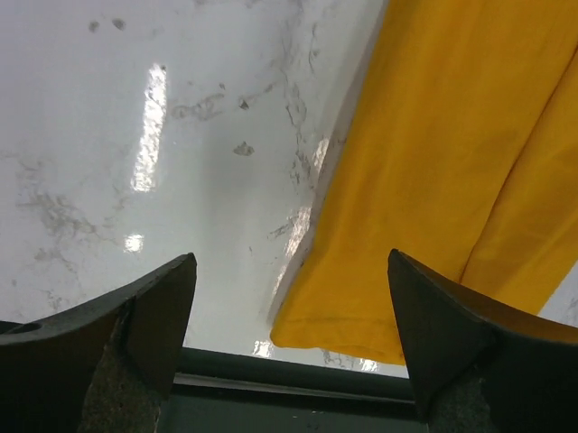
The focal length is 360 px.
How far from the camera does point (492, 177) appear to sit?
0.22m

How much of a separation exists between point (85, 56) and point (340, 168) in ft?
0.47

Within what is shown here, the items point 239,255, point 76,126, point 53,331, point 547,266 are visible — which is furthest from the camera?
point 547,266

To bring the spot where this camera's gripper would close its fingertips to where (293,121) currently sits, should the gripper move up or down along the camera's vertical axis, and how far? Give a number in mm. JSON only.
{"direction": "up", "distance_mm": 73}

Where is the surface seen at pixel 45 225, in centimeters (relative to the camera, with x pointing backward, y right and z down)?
(-19.9, -14.1, 0.5)

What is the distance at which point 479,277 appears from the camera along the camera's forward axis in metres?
0.24

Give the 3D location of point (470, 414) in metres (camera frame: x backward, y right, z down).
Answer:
(-0.080, 0.040, 0.045)

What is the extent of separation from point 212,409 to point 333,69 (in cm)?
24.4

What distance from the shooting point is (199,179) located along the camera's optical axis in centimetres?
20.3

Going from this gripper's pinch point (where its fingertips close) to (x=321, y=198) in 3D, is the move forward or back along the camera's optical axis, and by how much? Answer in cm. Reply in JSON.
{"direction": "forward", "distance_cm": 7.0}

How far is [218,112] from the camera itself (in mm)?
193

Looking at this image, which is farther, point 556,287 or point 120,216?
point 556,287

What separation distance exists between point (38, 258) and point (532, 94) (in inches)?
12.08

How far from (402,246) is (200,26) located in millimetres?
174

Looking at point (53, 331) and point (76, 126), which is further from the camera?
point (76, 126)

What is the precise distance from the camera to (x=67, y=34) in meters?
0.17

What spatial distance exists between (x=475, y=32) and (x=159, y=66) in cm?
17.1

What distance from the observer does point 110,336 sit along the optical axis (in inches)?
3.17

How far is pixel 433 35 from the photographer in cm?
18.8

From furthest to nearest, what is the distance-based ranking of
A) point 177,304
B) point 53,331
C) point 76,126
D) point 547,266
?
point 547,266 → point 76,126 → point 177,304 → point 53,331

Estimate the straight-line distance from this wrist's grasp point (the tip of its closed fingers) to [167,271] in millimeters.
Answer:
51

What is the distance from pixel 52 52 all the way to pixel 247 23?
0.10m

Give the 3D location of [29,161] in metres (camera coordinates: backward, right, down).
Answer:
(-0.187, -0.141, -0.030)

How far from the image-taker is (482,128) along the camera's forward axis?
0.21 metres

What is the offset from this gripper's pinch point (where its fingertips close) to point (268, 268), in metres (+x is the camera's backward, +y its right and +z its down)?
(-0.080, -0.015, 0.014)

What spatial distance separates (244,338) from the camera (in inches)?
9.60

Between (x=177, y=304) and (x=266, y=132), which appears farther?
(x=266, y=132)
